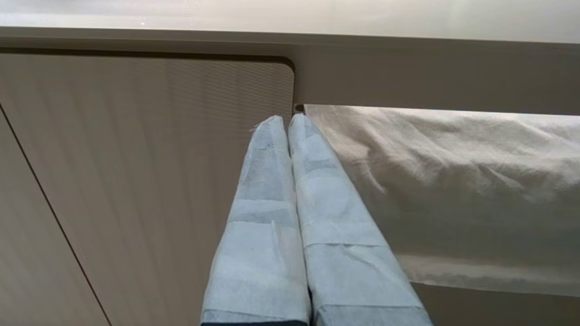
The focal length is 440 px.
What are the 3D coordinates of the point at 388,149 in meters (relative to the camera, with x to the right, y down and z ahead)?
(0.180, -0.026, 0.825)

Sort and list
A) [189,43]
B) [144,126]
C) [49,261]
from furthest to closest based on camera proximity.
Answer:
1. [49,261]
2. [144,126]
3. [189,43]

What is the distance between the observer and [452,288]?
860mm

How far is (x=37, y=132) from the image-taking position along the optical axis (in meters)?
0.596

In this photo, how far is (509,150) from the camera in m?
0.839

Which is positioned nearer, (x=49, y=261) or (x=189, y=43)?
(x=189, y=43)

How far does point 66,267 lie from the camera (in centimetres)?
85.4

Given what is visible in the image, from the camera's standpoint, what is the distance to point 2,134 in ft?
1.967

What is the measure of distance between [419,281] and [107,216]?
0.584 meters

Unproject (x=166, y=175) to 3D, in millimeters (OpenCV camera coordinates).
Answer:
(-190, 18, 651)

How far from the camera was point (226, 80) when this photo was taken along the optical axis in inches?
20.87

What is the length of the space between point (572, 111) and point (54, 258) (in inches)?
35.51

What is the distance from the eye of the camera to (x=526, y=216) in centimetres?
83.9

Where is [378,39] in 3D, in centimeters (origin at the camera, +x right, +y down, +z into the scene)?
(9.8, -13.9, 49.8)

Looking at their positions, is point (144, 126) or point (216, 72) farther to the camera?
point (144, 126)

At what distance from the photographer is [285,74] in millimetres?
521

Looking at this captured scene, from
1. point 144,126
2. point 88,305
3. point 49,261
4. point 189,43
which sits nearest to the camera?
point 189,43

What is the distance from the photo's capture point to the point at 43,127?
590mm

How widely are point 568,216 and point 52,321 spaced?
1158 mm

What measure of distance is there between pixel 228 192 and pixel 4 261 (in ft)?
1.826

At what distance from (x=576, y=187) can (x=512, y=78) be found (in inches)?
15.71

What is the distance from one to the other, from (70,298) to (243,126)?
2.223 feet
